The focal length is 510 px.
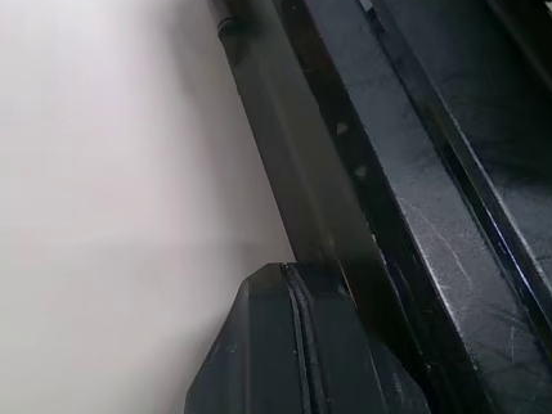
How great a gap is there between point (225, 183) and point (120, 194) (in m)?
0.024

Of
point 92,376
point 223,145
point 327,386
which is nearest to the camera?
point 327,386

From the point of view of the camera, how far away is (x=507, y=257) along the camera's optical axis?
0.078m

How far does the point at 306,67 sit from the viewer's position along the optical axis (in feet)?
0.323

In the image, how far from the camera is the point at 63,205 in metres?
0.099

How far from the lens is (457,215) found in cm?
8.0

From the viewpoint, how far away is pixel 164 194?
108 mm

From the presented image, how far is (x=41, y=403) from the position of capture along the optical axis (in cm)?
7.8

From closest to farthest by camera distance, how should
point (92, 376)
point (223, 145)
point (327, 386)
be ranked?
point (327, 386), point (92, 376), point (223, 145)

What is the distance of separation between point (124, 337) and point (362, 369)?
4.6cm

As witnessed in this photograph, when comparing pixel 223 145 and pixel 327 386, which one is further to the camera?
pixel 223 145

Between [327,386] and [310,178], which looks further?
[310,178]

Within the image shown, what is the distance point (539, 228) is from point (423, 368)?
3.1 centimetres

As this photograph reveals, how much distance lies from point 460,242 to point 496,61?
46mm

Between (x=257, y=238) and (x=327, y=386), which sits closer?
(x=327, y=386)

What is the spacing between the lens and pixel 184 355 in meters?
0.090

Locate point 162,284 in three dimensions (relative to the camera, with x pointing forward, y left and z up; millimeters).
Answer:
(96, 22, -15)

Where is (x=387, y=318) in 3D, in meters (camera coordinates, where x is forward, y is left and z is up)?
(0.075, -0.016, -0.016)

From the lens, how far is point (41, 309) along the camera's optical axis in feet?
0.284

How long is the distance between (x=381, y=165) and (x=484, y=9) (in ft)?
0.178

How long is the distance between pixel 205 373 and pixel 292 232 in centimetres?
4.4

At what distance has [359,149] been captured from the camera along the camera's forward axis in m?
0.086

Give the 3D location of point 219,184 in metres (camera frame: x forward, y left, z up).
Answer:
(0.115, 0.013, 0.005)
